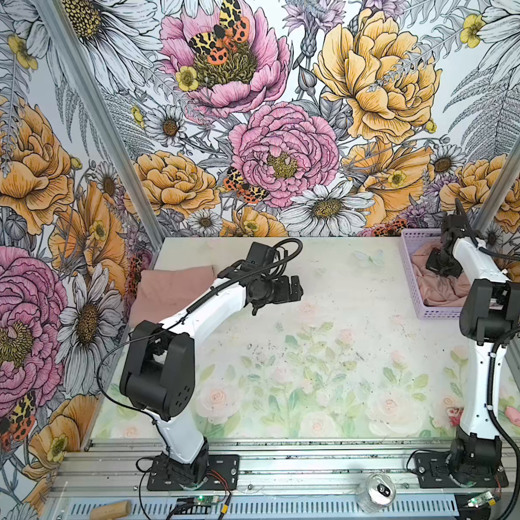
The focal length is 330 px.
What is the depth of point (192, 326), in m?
0.515
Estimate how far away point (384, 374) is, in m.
0.908
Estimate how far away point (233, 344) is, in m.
0.971
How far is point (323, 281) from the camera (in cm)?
112.7
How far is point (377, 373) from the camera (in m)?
0.908
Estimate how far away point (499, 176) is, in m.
1.068
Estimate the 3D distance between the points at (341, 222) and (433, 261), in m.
0.368
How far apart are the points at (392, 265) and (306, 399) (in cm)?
56.2
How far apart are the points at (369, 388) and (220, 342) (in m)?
0.444
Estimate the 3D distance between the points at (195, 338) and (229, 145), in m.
0.680
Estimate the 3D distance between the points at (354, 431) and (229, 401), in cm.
32.7
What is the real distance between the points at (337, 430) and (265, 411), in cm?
18.8
